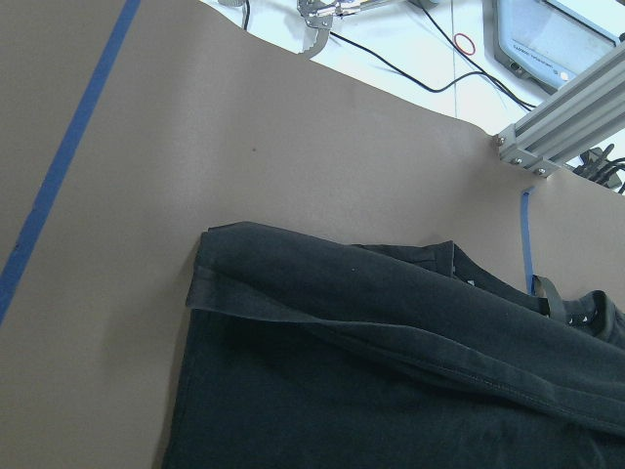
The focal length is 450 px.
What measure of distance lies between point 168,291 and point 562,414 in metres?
0.319

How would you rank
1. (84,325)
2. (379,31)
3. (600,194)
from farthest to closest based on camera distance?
(379,31) > (600,194) > (84,325)

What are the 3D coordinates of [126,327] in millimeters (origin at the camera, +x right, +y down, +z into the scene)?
(-112, 54, 273)

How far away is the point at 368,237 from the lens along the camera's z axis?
1.211 feet

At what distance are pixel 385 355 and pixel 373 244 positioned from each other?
0.093 m

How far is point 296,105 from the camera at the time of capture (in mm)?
390

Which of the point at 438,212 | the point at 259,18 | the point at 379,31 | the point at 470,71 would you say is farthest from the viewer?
the point at 470,71

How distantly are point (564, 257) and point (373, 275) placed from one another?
0.244 meters

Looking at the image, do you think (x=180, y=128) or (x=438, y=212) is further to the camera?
(x=438, y=212)

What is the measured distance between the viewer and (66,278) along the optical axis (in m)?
0.269

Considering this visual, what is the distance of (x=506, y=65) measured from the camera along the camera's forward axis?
0.733m

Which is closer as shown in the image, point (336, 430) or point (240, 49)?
point (336, 430)

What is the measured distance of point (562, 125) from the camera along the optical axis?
1.368ft

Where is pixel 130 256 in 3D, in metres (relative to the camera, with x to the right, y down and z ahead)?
(-0.116, 0.012, 0.289)

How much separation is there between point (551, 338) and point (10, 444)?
384 millimetres

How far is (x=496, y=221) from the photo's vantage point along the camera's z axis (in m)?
0.436

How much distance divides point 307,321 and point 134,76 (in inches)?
8.70

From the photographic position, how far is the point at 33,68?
12.18 inches

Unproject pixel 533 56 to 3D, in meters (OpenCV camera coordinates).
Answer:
(0.357, -0.293, 0.734)

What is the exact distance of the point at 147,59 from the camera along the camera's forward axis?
0.348m

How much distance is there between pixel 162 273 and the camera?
29.3 centimetres

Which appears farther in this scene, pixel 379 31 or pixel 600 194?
pixel 379 31

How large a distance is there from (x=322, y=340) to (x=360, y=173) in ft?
0.502
